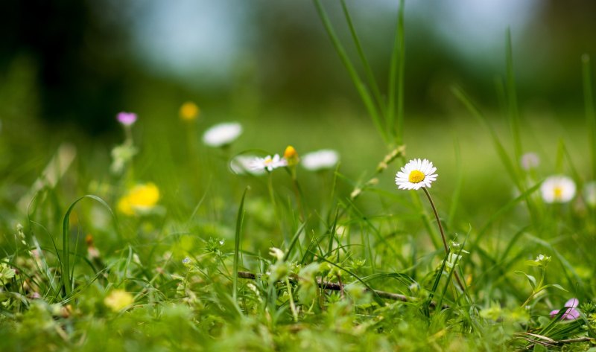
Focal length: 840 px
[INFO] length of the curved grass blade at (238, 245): 51 mm.
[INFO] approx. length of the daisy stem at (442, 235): 54 mm.
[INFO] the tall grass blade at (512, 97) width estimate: 5 mm.
